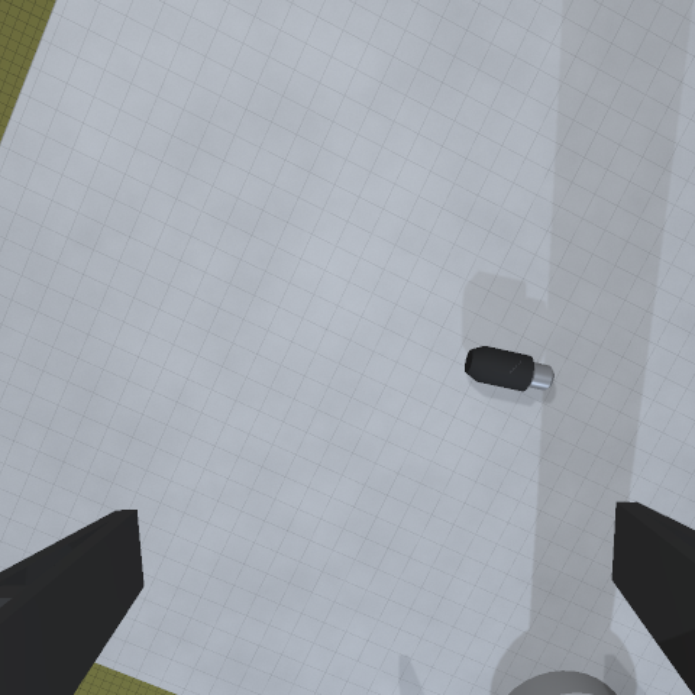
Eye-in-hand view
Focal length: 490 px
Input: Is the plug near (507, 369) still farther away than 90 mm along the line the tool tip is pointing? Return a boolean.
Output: True
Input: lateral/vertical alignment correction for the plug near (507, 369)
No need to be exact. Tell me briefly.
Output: Shift it 72 mm to the right and 3 mm up.
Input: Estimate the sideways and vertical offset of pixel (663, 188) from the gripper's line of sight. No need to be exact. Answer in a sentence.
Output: The offset is 162 mm to the right and 101 mm up.
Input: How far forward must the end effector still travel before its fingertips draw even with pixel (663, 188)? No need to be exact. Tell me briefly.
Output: Close to 195 mm.
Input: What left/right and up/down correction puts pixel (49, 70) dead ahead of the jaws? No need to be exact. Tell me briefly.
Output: Roughly 168 mm to the left and 158 mm up.
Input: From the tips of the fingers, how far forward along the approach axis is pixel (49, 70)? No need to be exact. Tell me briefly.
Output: Pixel (49, 70) is 181 mm ahead.
